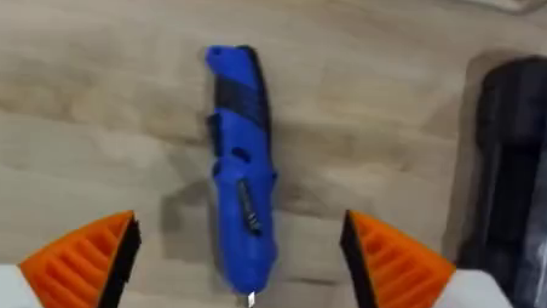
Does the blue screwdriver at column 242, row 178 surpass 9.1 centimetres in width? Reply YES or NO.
NO

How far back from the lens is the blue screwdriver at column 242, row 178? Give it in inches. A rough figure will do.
14 inches

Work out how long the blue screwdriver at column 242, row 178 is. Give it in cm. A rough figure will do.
22 centimetres

